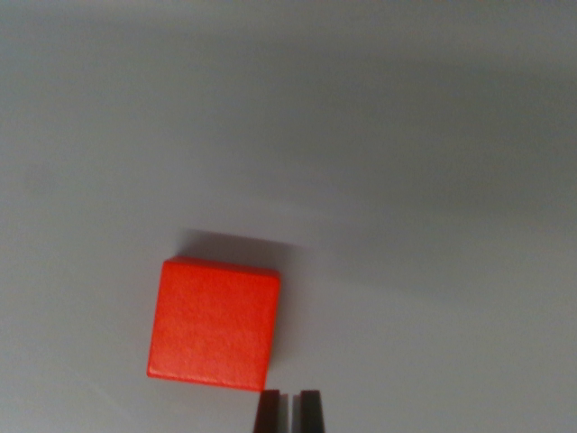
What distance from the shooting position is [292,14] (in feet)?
0.717

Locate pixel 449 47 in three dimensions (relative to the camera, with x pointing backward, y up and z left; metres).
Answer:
(-0.220, 0.069, -0.062)

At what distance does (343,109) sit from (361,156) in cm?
2.0

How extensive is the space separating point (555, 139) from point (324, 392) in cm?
13.8

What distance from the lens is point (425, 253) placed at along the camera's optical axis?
22.3cm

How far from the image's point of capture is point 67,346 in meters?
0.223

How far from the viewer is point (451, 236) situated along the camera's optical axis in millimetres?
223

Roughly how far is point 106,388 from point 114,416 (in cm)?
1.2

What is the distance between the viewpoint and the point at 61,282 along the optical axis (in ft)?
0.728

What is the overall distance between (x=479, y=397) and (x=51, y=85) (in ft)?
0.693

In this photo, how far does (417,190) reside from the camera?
222mm

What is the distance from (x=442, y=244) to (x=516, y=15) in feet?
0.310

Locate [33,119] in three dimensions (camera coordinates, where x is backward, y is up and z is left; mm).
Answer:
(-219, 41, 102)

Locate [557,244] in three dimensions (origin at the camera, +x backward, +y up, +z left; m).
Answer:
(-0.223, -0.009, -0.107)

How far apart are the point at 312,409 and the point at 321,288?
0.091m

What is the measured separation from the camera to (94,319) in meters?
0.223

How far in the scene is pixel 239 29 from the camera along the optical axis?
21.9 centimetres

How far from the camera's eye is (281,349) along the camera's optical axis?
22.4 cm
